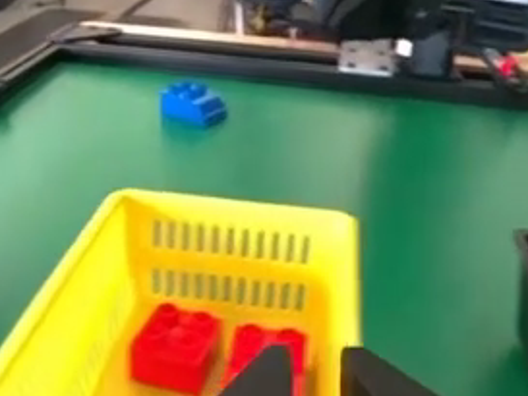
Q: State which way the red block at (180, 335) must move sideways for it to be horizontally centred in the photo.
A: right
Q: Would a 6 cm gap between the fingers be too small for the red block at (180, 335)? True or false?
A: false
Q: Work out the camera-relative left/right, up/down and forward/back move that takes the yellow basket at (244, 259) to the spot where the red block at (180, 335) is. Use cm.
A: 2.7 cm to the left; 3.3 cm down; 3.1 cm back
